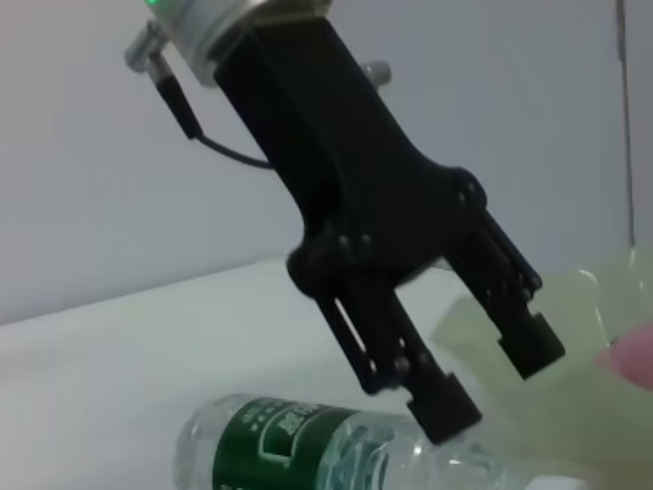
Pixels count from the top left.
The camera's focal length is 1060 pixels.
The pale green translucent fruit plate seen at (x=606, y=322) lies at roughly 60.1 cm from the camera.
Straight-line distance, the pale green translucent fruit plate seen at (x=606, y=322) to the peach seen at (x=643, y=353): 12.3 cm.
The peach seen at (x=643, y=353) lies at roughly 47.9 cm from the camera.
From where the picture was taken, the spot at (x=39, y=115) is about 88.6 cm away.
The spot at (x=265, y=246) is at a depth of 100.1 cm.
